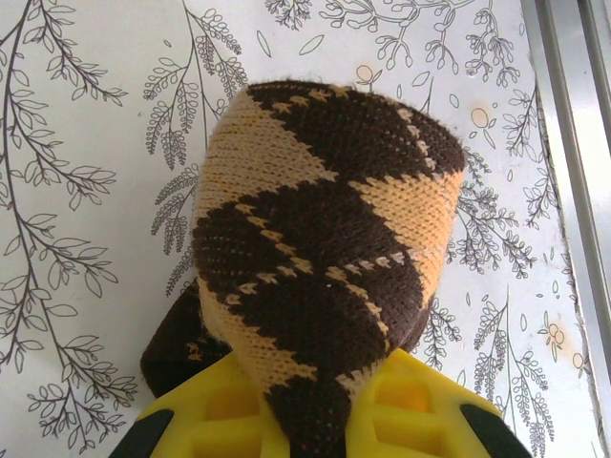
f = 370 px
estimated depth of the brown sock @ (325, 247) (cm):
6.6
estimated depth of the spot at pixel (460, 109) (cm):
15.6
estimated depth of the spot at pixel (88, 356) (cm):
10.1
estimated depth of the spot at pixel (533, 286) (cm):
15.1
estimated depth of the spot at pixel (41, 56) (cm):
11.1
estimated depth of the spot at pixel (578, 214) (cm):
16.6
